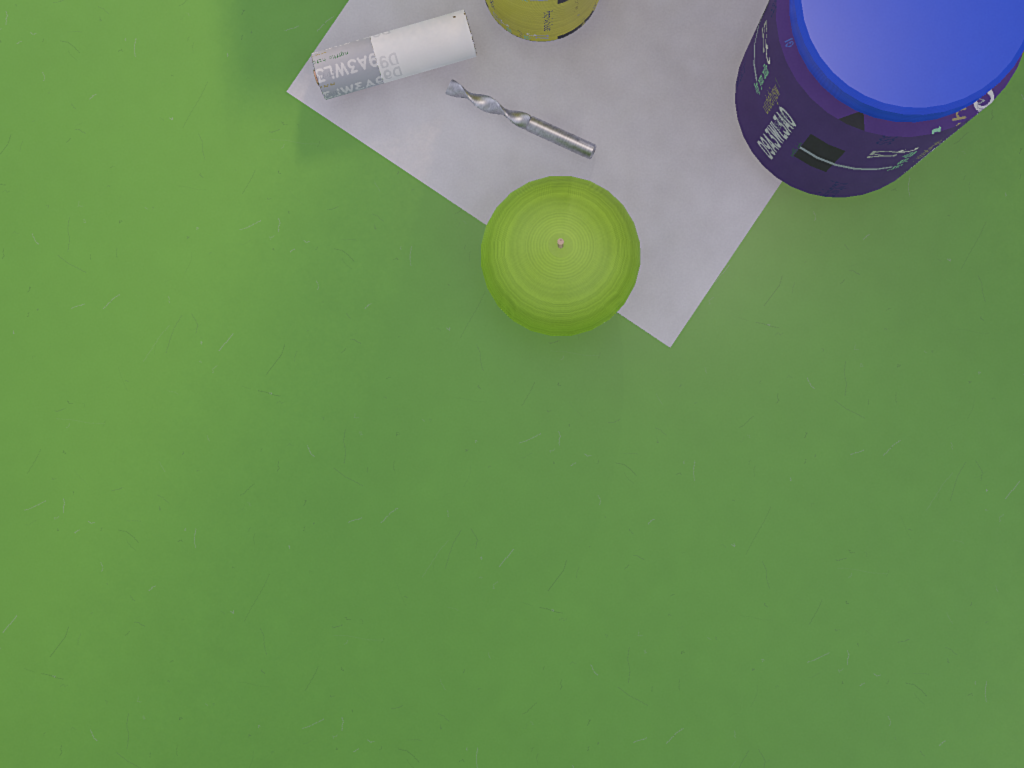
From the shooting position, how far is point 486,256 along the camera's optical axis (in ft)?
1.921

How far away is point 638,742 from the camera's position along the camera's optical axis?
24.33 inches

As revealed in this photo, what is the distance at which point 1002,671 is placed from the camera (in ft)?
2.015

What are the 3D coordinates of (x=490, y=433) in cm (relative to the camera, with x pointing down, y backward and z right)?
(2.2, -62.7, -1.0)

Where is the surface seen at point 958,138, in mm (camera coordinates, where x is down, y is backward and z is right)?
(-108, -627, 197)

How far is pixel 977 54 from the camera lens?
48.3cm

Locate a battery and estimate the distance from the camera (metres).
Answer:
(393, 55), 0.616 metres

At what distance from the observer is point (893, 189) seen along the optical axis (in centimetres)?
62.6

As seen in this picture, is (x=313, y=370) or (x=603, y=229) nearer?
(x=603, y=229)

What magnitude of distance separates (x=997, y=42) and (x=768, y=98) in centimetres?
9.6

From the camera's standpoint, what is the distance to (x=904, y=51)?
484 millimetres

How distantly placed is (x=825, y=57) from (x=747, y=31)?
6.06 inches

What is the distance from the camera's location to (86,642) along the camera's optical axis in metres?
0.628

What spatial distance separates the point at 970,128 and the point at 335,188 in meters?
0.283

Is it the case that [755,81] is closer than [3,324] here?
Yes

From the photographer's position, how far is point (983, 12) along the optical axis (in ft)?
1.587

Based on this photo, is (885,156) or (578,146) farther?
(578,146)

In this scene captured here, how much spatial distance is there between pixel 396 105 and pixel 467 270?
8.1 centimetres
